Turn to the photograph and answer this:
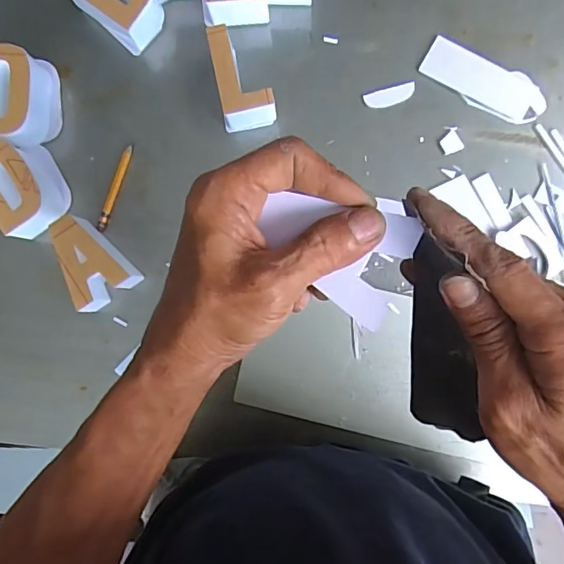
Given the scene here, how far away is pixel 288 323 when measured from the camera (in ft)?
1.611

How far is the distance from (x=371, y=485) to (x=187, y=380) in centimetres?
15.5

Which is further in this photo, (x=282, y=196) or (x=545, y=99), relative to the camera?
(x=545, y=99)

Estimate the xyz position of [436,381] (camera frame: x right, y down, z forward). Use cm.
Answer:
(8.8, 5.6, 28.3)

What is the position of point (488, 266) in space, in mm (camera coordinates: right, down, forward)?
(88, -6, 213)

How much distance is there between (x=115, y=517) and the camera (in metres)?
0.260

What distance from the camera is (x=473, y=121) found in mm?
480

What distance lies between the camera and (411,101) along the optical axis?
1.592 ft

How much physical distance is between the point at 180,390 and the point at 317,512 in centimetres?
11.6

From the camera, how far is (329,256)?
0.748 feet

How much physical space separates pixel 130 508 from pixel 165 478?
0.215 m

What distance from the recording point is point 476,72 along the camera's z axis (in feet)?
1.584

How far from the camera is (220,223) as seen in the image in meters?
0.224

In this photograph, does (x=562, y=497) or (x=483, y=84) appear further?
(x=483, y=84)

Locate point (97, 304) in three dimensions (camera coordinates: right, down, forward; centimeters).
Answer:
(-17.2, 2.1, 46.5)

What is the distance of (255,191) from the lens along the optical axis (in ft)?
0.757

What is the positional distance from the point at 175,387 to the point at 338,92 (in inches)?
14.21

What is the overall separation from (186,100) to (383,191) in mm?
218

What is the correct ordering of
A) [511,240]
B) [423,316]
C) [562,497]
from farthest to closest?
1. [511,240]
2. [423,316]
3. [562,497]

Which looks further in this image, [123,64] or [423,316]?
[123,64]

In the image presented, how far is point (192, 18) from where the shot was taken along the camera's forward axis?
1.673 ft

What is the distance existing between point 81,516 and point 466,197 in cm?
40.9

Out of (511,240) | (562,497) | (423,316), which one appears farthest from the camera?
(511,240)
